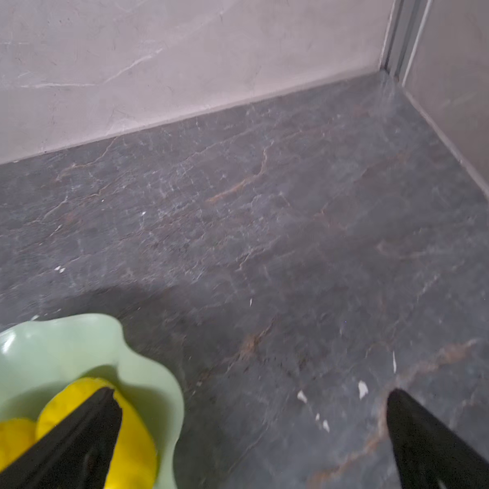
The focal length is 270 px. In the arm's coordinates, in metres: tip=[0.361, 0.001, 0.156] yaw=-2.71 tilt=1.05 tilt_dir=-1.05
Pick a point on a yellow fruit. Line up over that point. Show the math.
Yellow fruit: pixel (134, 461)
Spot straight below the gripper: (280, 418)
Error right in the image ≈ -0.083 m
Error up in the image ≈ -0.021 m
Image right, in the arm's axes = (cos(yaw), sin(yaw)) = (cos(-2.71), sin(-2.71)) = (-0.908, -0.418)
Image up, in the arm's axes = (-sin(yaw), cos(yaw)) = (0.418, -0.908)
Move = error right × image right + error up × image up = -0.083 × (-0.908, -0.418) + (-0.021) × (0.418, -0.908) = (0.067, 0.054) m
New position = tip + move = (0.361, 0.001) + (0.067, 0.054) = (0.428, 0.055) m
Distance to move = √(0.067² + 0.054²) = 0.086 m
Lined up before moving (within 0.02 m)? 0.086 ≥ 0.02, so no
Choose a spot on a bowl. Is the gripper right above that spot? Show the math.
Bowl: pixel (1, 382)
Spot straight below the gripper: (280, 418)
Error right in the image ≈ -0.233 m
Error up in the image ≈ 0.027 m
Image right, in the arm's axes = (cos(yaw), sin(yaw)) = (cos(-2.71), sin(-2.71)) = (-0.908, -0.418)
Image up, in the arm's axes = (-sin(yaw), cos(yaw)) = (0.418, -0.908)
Move = error right × image right + error up × image up = -0.233 × (-0.908, -0.418) + 0.027 × (0.418, -0.908) = (0.223, 0.073) m
New position = tip + move = (0.361, 0.001) + (0.223, 0.073) = (0.584, 0.074) m
Distance to move = √(0.223² + 0.073²) = 0.235 m
Lined up (within 0.02 m)? 0.235 ≥ 0.02, so no
